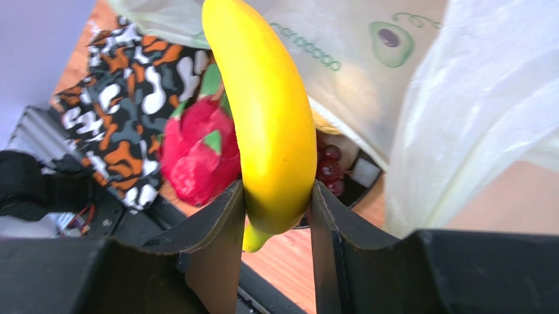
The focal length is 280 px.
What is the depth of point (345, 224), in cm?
8.6
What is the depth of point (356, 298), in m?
0.062
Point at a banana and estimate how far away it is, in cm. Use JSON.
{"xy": [262, 98], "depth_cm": 12.2}
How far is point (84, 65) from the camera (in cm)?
55.3
